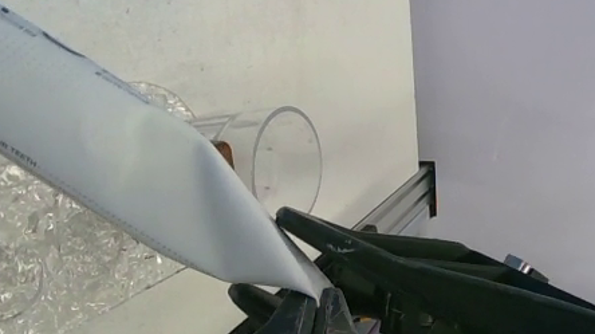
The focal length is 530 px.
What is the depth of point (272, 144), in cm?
39.7
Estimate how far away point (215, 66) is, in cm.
41.1
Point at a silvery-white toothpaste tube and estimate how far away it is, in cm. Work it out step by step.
Location: (39, 102)
Endpoints: (72, 197), (138, 92)
Span in the image = √((138 − 72)² + (197 − 92)²) = 124 px
Physical span ≈ 3.0 cm
Distance = focal length × physical span ÷ span in the image = 530 × 3.0 ÷ 124 = 12.8 cm
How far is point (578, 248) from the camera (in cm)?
76.5
